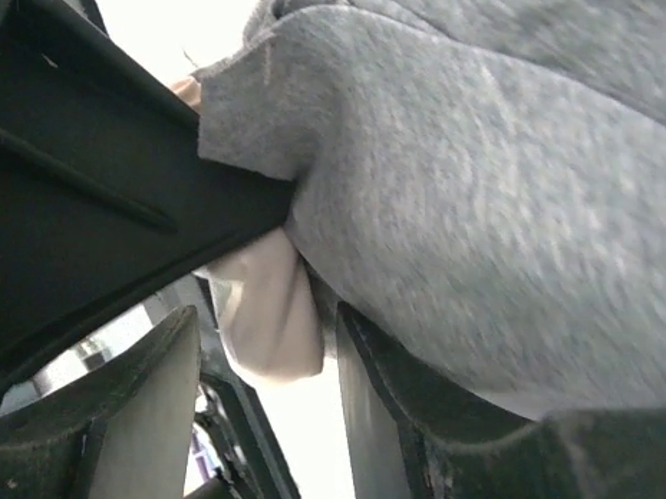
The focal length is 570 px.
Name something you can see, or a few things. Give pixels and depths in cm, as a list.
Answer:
- grey knit underwear [517,152]: 8.1 cm

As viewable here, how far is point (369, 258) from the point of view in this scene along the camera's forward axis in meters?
0.11

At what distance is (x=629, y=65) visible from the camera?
7.0cm

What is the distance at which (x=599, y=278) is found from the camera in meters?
0.07

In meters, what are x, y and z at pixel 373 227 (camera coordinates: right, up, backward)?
(0.007, 0.004, -0.106)

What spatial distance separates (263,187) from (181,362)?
4.1 centimetres

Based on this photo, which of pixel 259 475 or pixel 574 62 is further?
pixel 259 475

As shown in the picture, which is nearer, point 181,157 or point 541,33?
point 541,33

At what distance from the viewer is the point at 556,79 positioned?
76 millimetres

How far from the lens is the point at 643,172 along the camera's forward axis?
6.9 cm

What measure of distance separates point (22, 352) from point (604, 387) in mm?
84

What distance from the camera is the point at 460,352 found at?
0.10 metres

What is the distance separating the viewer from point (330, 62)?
0.326 feet

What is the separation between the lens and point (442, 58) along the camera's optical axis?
0.09 m

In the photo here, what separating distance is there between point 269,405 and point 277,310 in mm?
131

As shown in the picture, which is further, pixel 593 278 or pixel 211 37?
pixel 211 37

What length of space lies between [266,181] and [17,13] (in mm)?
57

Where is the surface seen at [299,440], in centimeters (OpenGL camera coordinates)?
(-1.5, -8.3, -24.5)
